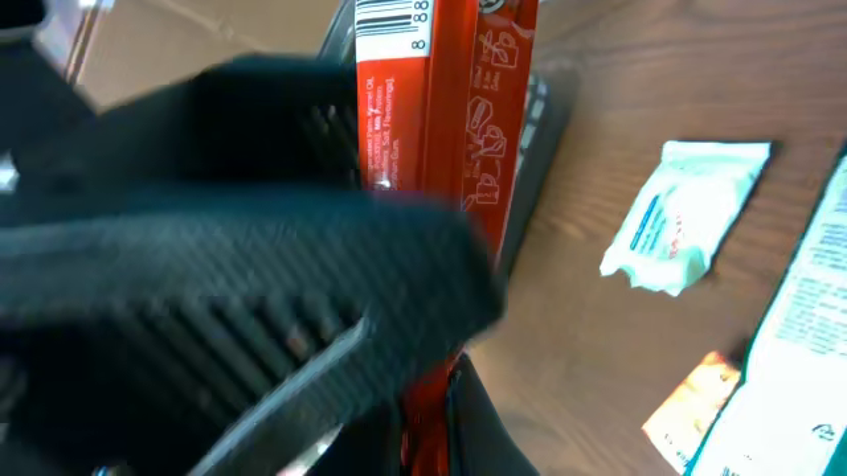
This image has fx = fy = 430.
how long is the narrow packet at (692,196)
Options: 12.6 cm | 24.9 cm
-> 12.6 cm
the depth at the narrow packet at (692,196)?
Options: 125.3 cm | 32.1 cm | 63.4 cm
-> 32.1 cm
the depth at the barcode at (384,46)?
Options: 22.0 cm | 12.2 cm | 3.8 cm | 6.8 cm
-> 6.8 cm
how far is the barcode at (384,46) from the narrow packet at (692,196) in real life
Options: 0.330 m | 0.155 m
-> 0.330 m
